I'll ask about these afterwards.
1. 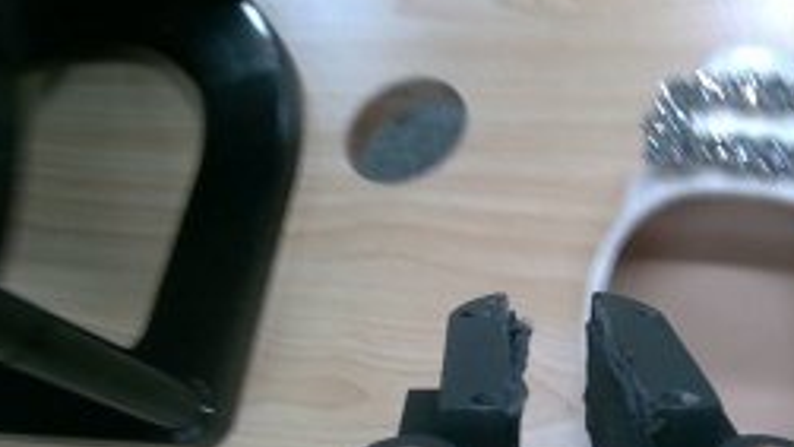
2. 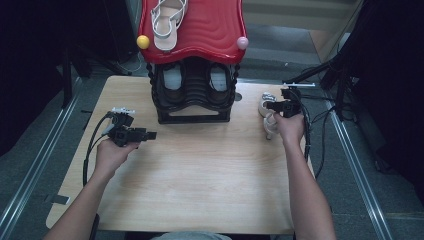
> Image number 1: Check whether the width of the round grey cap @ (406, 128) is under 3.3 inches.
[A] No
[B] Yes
[B] Yes
